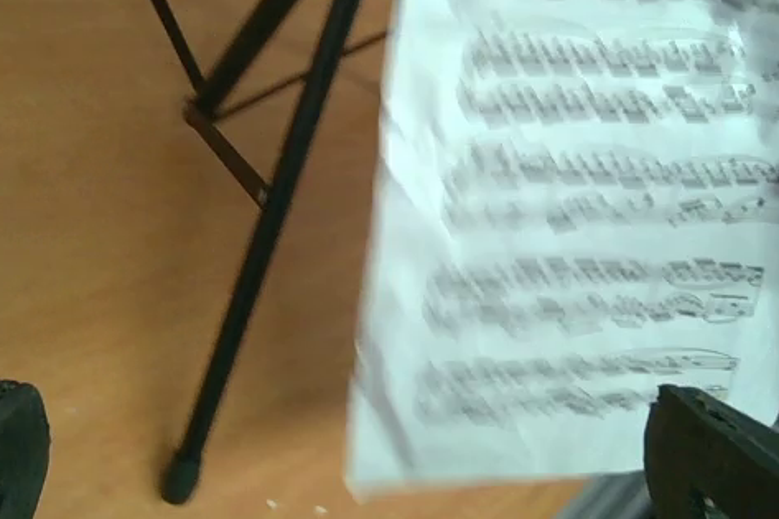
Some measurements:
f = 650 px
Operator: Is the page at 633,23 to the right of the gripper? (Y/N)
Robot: Y
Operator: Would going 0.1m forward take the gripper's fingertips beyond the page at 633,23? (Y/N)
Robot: N
